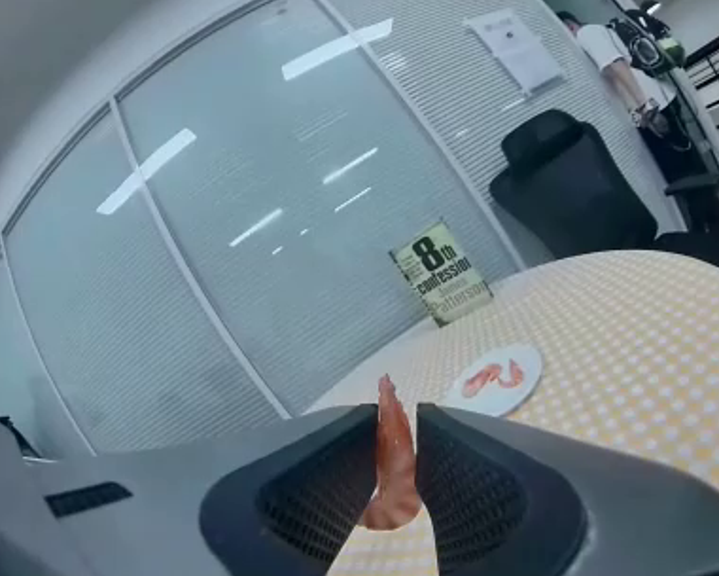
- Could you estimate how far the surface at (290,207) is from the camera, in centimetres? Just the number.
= 103.4
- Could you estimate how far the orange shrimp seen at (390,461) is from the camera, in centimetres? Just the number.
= 10.4
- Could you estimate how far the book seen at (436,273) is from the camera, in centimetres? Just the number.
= 71.2
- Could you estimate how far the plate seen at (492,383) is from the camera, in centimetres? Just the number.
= 37.6
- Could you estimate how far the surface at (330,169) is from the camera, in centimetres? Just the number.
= 102.4
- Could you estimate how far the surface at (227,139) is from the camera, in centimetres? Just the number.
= 102.2
